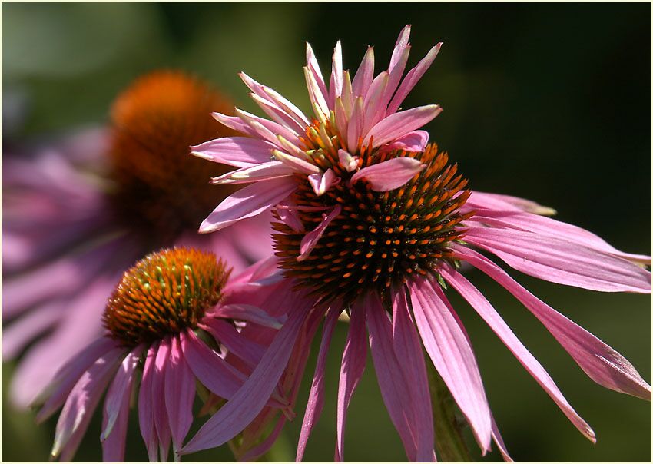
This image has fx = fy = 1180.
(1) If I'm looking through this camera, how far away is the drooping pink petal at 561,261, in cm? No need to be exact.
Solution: I'd say 20 centimetres.
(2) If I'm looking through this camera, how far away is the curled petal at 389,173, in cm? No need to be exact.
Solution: I'd say 19 centimetres.
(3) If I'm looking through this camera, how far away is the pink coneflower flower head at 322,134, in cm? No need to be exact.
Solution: I'd say 20 centimetres.
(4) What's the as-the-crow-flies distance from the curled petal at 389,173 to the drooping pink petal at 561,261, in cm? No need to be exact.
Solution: ~3 centimetres
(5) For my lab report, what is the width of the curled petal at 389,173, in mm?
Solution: 5 millimetres, roughly.
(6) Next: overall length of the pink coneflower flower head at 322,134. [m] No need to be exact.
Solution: Estimated 0.04 metres.
